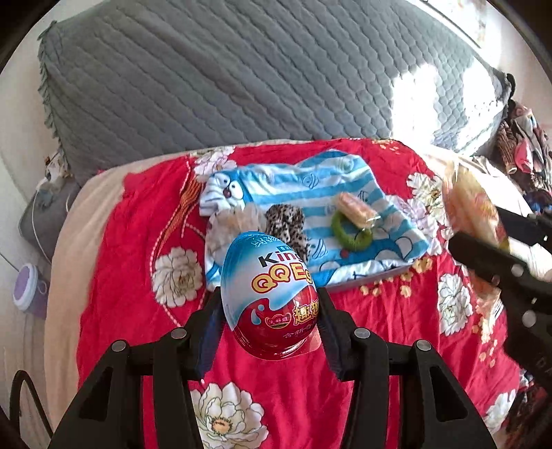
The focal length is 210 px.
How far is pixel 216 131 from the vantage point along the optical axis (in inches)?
20.26

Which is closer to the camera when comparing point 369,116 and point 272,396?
point 272,396

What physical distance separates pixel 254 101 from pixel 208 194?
12.22 inches

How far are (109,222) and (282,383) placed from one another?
438 mm

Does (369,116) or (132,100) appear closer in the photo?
(132,100)

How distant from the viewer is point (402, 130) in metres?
0.588

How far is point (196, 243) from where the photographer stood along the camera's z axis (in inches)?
13.31

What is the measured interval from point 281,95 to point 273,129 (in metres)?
0.102

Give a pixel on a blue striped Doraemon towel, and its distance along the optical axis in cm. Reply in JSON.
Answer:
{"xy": [311, 187], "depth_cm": 40.7}

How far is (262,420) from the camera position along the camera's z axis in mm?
199

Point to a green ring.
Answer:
(348, 231)

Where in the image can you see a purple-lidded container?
(28, 287)

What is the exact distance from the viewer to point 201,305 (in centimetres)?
28.6

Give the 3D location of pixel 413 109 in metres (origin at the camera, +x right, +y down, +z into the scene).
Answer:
(0.492, -0.444, 0.529)

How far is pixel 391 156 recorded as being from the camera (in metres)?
0.477

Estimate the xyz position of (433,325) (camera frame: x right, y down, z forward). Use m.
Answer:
(0.253, 0.140, 0.246)

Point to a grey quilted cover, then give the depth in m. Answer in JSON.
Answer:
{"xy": [224, 76], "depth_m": 0.405}

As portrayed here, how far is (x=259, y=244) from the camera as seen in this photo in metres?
0.107

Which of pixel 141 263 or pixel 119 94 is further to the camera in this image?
pixel 119 94

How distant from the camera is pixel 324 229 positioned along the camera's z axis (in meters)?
0.361

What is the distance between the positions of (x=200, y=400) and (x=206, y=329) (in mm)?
224

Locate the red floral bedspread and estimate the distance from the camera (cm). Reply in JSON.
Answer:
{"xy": [114, 276], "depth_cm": 28.5}

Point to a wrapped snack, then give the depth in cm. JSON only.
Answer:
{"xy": [355, 207], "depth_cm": 32.8}
